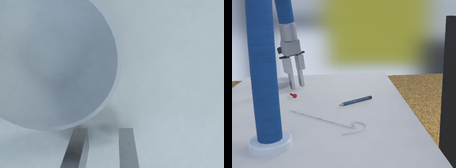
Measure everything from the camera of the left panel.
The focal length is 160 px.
Can you tell me whether pixel (66,157) or pixel (140,56) is closer to the camera?
Answer: Pixel (66,157) is the nearer one.
Pixel (145,55) and pixel (147,141): how much farther off is the second one?
Answer: It's 2.6 centimeters farther away.
Find the depth of pixel (161,135).
Answer: It's about 15.6 centimeters away.
Can you estimate how far pixel (154,94) is from pixel (66,157)?
Answer: approx 8.5 centimeters
Is pixel (154,94) less than 21 centimeters away from where the picture was taken?
Answer: Yes.
